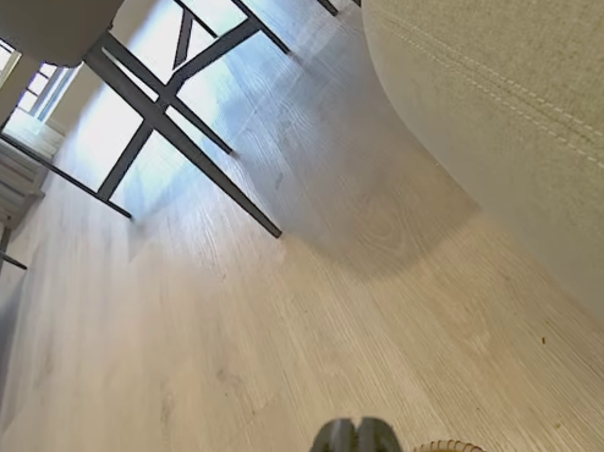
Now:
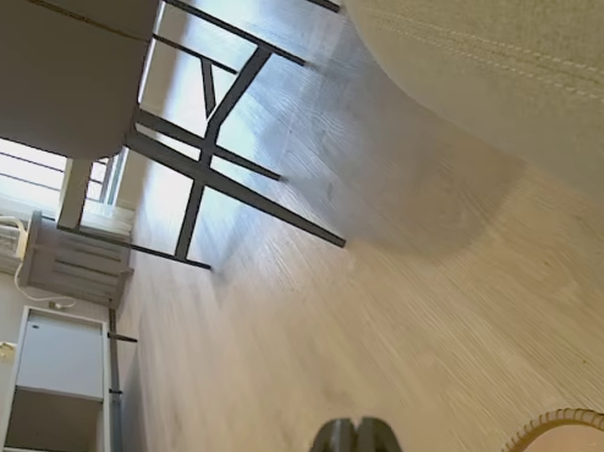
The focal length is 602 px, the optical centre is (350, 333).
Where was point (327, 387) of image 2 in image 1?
[221, 368]
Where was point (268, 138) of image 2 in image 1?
[230, 110]
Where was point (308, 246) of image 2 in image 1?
[242, 226]
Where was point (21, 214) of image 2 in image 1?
out of view
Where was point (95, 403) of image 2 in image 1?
out of view
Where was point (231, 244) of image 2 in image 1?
[160, 201]
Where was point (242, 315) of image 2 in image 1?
[151, 275]
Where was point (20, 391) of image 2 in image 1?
out of view
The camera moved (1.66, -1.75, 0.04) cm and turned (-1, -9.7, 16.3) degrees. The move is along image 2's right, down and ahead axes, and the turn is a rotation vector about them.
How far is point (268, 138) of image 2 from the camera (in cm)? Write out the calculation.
Same point in image 1: (230, 110)
Lens distortion: small
Without the rotation = (230, 110) rotated by (1, 9.7, -16.3) degrees = (274, 132)
Shift in x = 274 − 268 = 6 px, too small to triangulate
Depth by eye ≈ 169.5 cm
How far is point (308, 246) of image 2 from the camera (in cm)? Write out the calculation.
Same point in image 1: (242, 226)
Lens distortion: small
Without the rotation = (242, 226) rotated by (1, 9.7, -16.3) degrees = (317, 237)
Shift in x = 317 − 308 = 9 px, too small to triangulate
Depth by eye ≈ 128.3 cm
